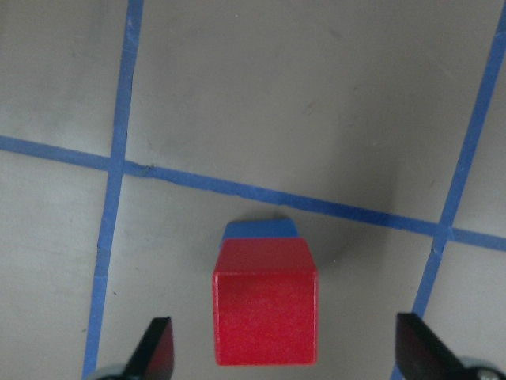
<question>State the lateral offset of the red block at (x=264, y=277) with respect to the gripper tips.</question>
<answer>left 0.3 inches</answer>
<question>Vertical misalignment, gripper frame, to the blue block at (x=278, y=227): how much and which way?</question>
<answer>up 1.0 inches</answer>
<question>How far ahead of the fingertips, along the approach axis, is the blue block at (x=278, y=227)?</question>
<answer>3.4 inches</answer>
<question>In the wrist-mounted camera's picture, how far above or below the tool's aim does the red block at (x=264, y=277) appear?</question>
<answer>up 0.8 inches</answer>
